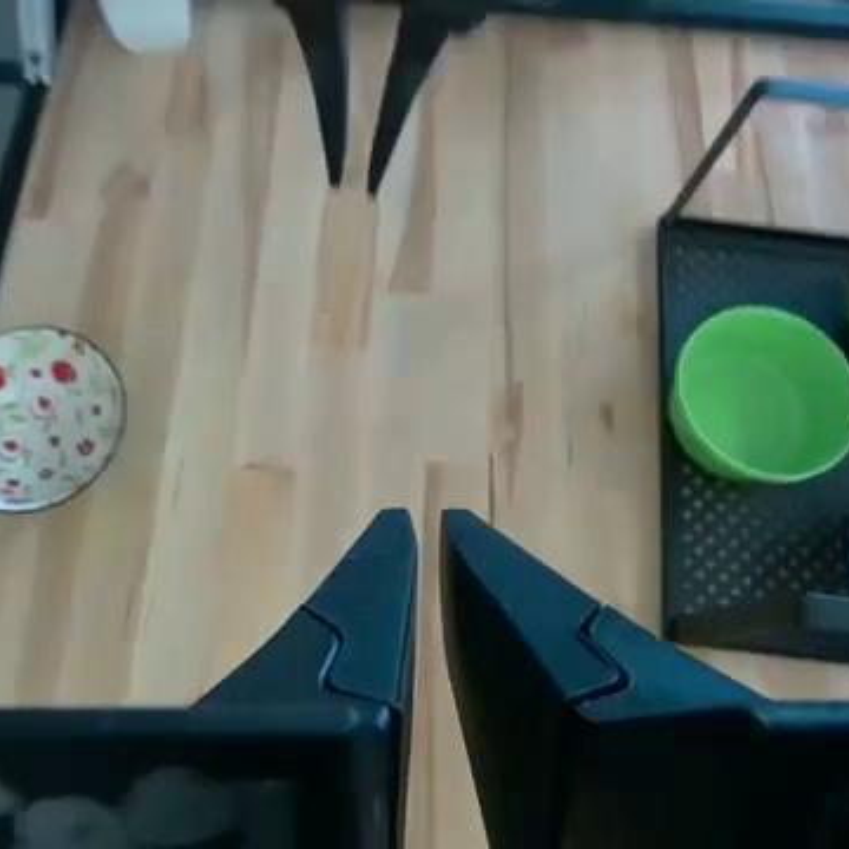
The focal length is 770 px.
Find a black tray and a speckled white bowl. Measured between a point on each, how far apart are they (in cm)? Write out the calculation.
Black tray: at (774, 557), depth ≈ 51.0 cm
Speckled white bowl: at (29, 399), depth ≈ 51.8 cm
Offset across the image ≈ 51.0 cm
Depth offset = 51.8 - 51.0 = 0.8 cm
Total distance = sqrt(offset across the image^2 + depth offset^2) = sqrt(51.0^2 + 0.8^2) = 51.0 cm
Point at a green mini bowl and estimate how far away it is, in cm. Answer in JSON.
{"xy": [762, 413], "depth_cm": 53.6}
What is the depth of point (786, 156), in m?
0.629
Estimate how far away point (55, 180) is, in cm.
59.6
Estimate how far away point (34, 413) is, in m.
0.520
